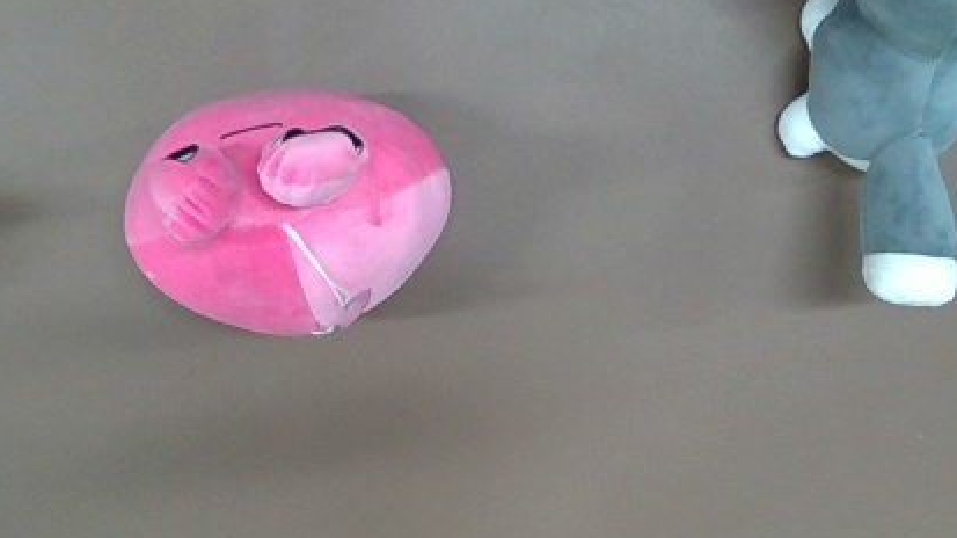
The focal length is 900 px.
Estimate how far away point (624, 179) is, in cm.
61.2
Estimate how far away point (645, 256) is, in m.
0.620
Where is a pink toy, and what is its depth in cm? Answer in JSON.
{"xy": [281, 209], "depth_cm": 45.9}
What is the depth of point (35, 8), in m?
0.590
